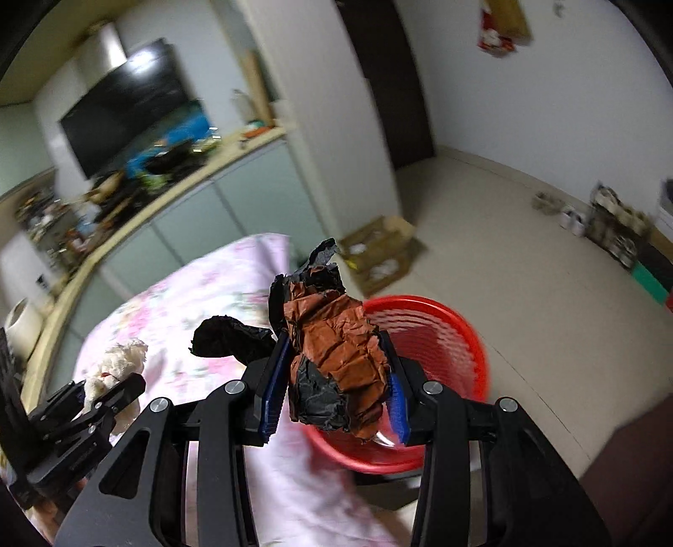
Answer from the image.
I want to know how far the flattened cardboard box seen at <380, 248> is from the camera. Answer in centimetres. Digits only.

106.2

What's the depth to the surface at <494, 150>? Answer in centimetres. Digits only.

148.9

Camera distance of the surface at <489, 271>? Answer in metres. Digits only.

1.049

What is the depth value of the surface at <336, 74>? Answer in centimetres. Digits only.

72.3

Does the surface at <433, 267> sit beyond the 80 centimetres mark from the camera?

Yes

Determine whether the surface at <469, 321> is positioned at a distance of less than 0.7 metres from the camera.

No

